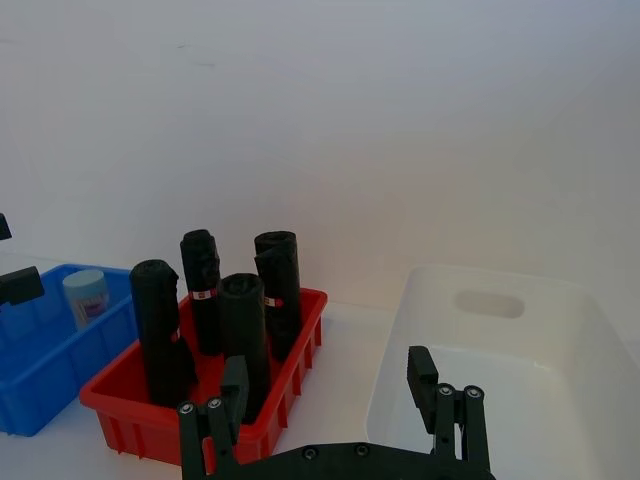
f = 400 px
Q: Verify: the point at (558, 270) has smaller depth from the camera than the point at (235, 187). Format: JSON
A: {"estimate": true}
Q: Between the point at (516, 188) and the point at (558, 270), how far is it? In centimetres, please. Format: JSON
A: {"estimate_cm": 12.6}
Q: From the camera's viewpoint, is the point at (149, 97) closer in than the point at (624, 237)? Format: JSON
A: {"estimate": false}
